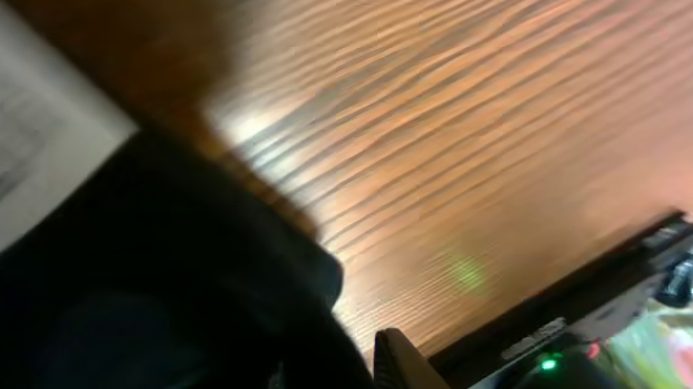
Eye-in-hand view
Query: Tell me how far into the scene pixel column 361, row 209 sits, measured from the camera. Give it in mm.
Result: 161
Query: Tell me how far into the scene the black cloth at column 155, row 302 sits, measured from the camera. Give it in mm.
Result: 127
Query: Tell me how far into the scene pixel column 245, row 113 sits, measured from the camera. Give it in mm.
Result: 117
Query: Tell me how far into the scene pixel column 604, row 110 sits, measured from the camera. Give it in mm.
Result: 197
